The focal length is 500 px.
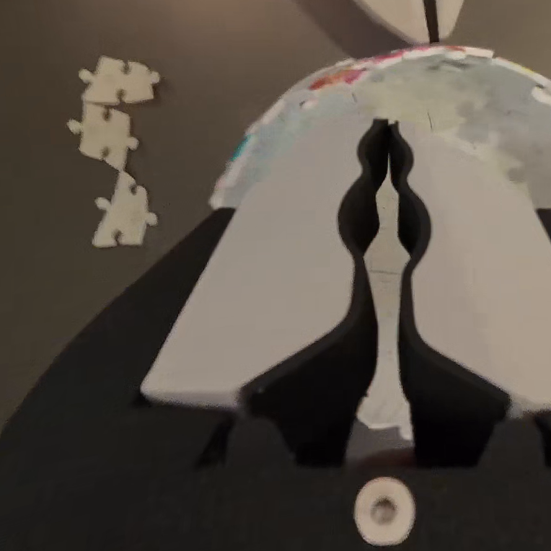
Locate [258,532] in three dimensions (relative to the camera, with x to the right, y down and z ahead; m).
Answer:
(0.000, 0.023, 0.056)

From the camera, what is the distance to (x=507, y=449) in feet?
0.193

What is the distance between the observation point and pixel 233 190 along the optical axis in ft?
0.443

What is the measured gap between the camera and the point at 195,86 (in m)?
0.251

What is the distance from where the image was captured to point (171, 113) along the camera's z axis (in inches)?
10.18

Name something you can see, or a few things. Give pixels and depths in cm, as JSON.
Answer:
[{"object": "table", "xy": [118, 87], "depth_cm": 26.7}]

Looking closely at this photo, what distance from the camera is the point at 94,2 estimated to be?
10.47 inches

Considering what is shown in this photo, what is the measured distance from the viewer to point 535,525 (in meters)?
0.050

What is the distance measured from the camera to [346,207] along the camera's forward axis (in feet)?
0.308

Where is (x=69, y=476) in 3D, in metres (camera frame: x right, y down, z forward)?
(-0.021, 0.020, 0.068)

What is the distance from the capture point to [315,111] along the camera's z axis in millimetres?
125
